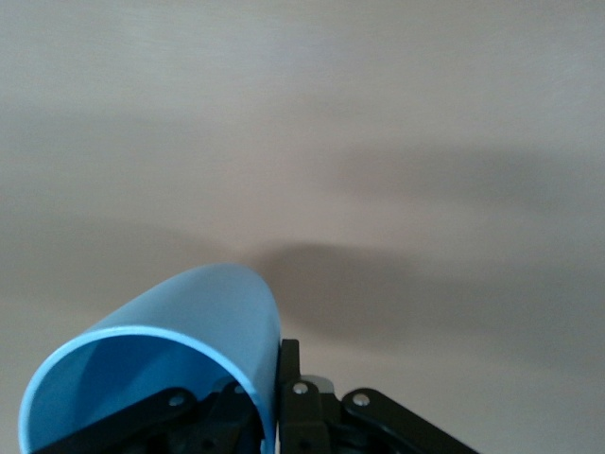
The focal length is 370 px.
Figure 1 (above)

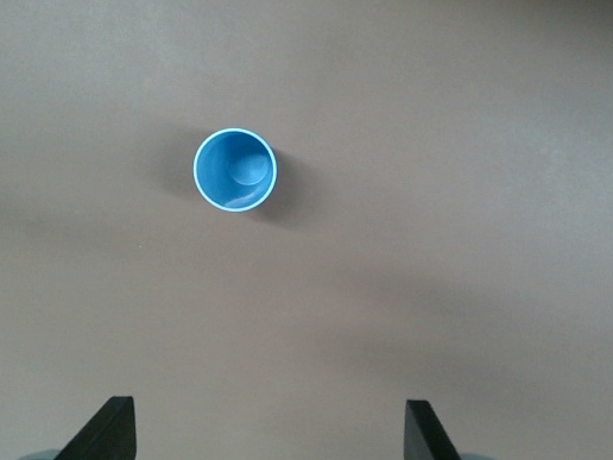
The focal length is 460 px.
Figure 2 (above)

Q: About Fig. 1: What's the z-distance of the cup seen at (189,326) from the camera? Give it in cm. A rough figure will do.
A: 11cm
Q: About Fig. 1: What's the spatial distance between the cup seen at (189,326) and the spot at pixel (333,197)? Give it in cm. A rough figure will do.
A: 14cm
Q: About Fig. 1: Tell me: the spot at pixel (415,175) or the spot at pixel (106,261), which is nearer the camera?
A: The spot at pixel (415,175)
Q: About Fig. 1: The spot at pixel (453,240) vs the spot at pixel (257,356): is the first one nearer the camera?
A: No
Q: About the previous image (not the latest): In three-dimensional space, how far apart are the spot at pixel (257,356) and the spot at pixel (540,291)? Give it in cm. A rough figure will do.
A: 21cm
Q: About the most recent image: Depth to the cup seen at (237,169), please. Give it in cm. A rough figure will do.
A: 54cm
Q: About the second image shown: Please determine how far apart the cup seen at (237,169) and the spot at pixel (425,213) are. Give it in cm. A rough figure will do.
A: 23cm
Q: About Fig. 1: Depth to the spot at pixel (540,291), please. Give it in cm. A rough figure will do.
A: 24cm
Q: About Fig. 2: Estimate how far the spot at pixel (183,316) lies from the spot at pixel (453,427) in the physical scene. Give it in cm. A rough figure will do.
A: 38cm
